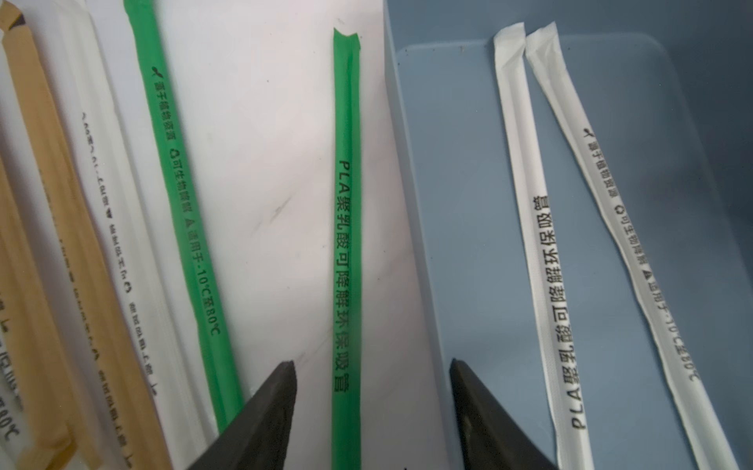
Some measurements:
side shift to align with the green straw at [226, 392]: left by 2 in
side shift to align with the shallow blue-grey plastic storage box at [660, 57]: right by 6 in
vertical error from the gripper's centerline to the shallow blue-grey plastic storage box at [660, 57], wrist view: up by 4 in
fingertips to the shallow blue-grey plastic storage box at [660, 57] along approach axis: 4 in
